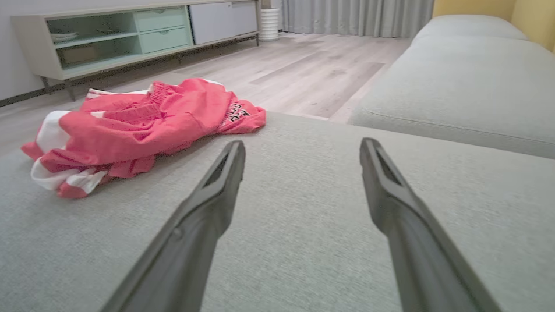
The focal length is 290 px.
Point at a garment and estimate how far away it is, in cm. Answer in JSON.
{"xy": [97, 144], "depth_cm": 30.1}
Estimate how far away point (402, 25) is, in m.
3.493
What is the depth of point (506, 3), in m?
2.208
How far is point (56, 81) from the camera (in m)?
1.917
